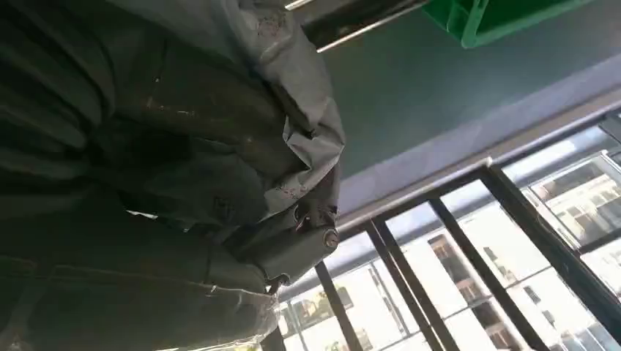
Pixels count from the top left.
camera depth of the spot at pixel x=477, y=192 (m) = 2.86
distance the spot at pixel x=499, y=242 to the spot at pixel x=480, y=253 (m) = 0.20
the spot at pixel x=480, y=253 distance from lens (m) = 2.63
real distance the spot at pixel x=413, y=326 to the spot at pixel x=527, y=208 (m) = 1.39
